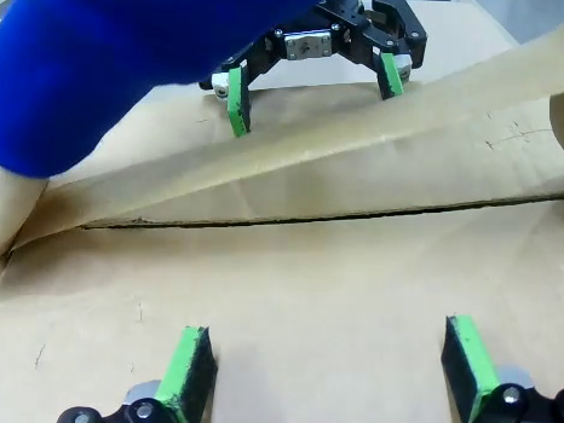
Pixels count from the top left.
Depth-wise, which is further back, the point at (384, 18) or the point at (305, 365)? The point at (384, 18).
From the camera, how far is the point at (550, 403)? 9 cm.
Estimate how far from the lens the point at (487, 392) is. 9 cm.
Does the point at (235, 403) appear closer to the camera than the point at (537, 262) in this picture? Yes.
